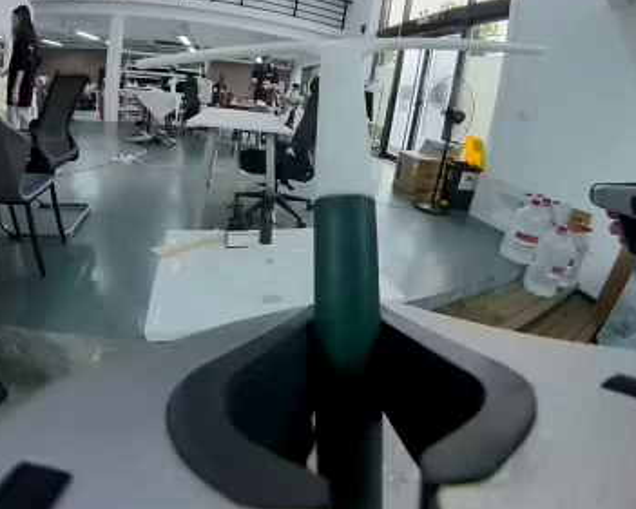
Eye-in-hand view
distance camera to the spot at [124, 211]: 1.78 m
the spot at [276, 154] depth (from camera): 1.73 m
the spot at [515, 220] camera range: 1.83 m
the spot at [528, 216] observed depth: 1.74 m
